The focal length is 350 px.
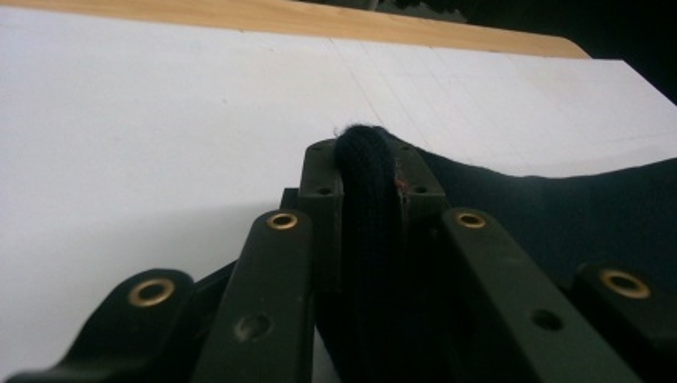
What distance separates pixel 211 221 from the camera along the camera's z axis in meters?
0.17

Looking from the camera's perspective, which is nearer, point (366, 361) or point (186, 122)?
point (366, 361)

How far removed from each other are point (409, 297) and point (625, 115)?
1.644 feet

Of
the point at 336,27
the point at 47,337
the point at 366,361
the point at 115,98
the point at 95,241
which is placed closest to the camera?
the point at 366,361

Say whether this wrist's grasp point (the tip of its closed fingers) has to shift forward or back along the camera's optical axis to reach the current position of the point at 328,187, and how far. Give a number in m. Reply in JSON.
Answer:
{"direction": "back", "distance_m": 0.020}

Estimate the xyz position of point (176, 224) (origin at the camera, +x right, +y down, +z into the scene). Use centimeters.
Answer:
(-7.7, 1.5, 16.4)

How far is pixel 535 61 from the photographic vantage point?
446 mm

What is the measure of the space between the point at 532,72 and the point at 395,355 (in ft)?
1.45

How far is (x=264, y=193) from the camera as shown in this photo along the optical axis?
190mm

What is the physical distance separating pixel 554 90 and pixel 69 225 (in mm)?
474

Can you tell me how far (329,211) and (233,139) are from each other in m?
0.14

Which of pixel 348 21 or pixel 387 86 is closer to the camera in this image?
pixel 387 86

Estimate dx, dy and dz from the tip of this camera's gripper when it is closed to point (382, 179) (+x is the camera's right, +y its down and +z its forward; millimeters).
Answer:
(6, 2, -19)

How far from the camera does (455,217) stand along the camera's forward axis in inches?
3.06

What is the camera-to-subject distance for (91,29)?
0.733 ft

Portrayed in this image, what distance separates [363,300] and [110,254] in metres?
0.12

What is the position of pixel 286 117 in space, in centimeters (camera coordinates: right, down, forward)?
(-3.5, -5.0, 23.2)

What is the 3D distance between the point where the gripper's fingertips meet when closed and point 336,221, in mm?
27

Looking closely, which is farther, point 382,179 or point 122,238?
point 122,238

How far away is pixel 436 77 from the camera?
332 mm

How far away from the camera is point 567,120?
370mm

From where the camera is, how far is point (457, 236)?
2.79 inches

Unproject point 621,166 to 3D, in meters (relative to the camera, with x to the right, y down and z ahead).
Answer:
(0.286, -0.025, 0.347)

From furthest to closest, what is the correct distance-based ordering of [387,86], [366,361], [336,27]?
[336,27] > [387,86] > [366,361]

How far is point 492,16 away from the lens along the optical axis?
54.37 inches

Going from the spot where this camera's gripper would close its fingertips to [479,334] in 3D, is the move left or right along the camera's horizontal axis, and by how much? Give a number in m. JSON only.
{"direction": "right", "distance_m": 0.019}

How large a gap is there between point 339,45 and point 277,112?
0.12m
